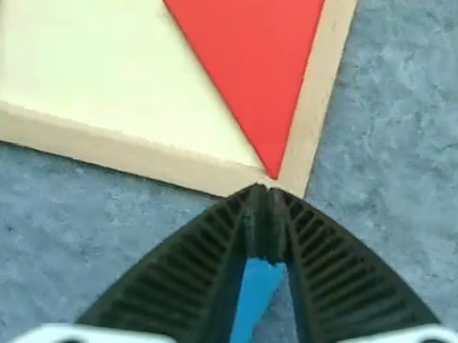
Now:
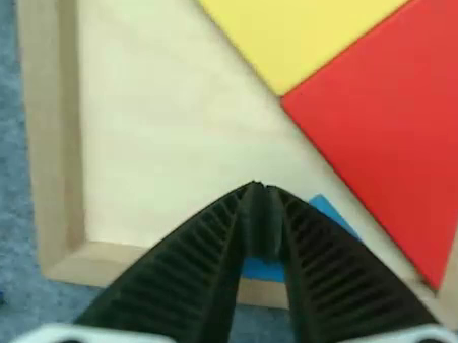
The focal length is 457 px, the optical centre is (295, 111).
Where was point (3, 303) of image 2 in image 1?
out of view
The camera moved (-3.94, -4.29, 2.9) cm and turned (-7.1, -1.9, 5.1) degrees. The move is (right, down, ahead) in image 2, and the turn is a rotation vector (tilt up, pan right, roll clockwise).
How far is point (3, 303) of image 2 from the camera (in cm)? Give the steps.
Same point in image 1: out of view, so can't triangulate
Depth by eye ≈ 14.0 cm
